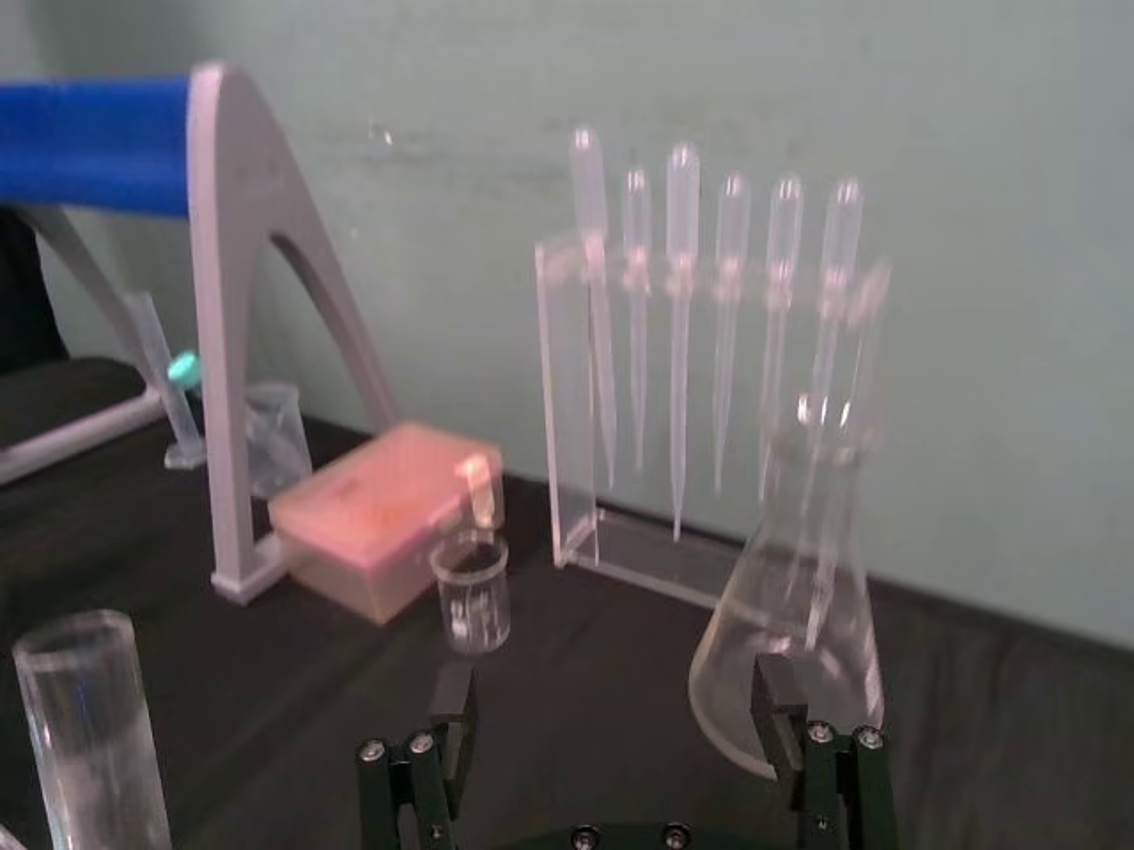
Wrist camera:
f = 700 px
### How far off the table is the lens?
approximately 10.8in

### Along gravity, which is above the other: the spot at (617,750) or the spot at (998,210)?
the spot at (998,210)

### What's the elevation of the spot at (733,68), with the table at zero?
approximately 9.8in

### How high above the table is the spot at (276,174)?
approximately 8.7in

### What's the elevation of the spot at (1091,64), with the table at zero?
approximately 9.7in

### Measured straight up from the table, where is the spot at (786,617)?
approximately 2.2in

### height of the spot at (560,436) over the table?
approximately 3.3in

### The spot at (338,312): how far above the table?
approximately 5.4in

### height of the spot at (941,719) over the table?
approximately 0.0in

